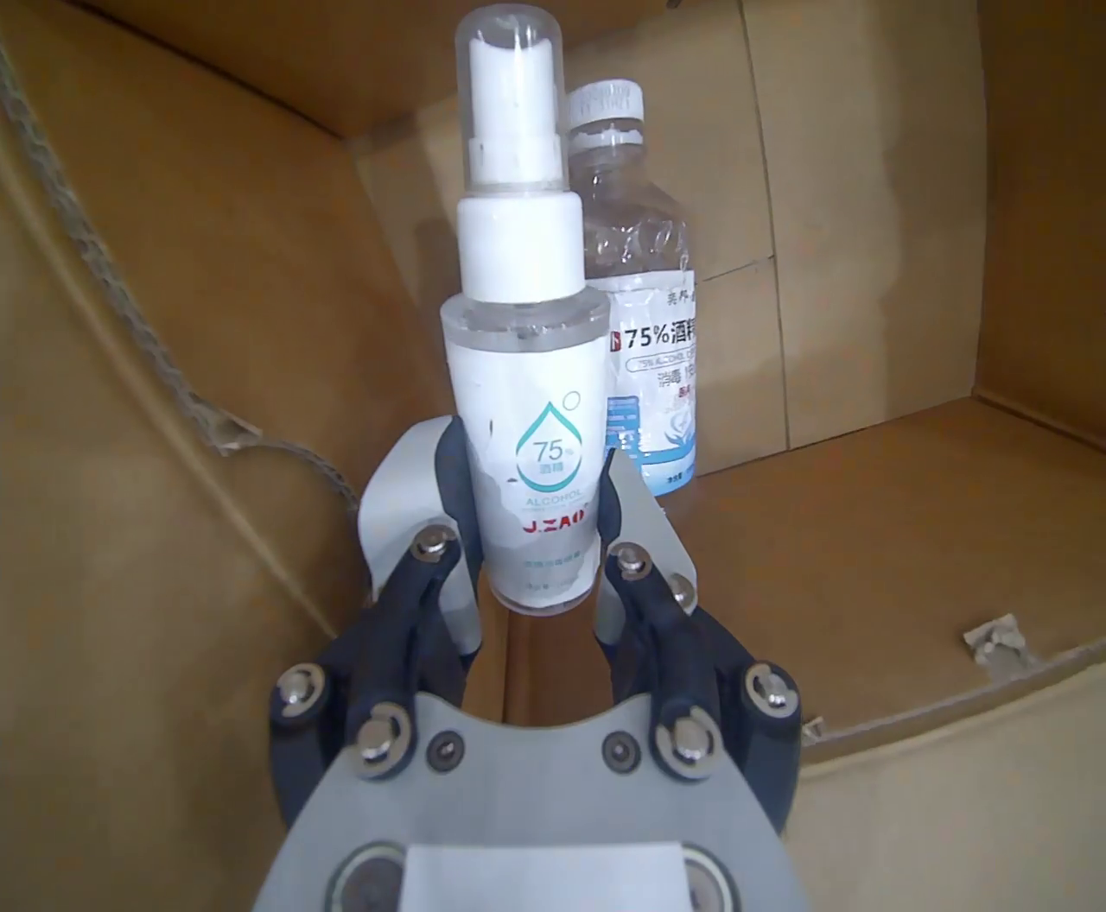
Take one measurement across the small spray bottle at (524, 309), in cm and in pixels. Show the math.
Physical span ≈ 3.8 cm
Edge pixels: (443, 321), (607, 298)
Span in the image = √((607 - 443)² + (321 - 298)²) = 166 px
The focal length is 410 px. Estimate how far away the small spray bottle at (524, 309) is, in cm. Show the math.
Depth = focal length × physical span / span in the image = 410 × 3.8 / 166 = 9.4 cm
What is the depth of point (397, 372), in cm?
17.0
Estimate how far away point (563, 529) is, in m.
0.12
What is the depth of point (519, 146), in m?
0.08
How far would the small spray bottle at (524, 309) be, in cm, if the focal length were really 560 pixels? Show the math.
Depth = focal length × physical span / span in the image = 560 × 3.8 / 166 = 12.8 cm
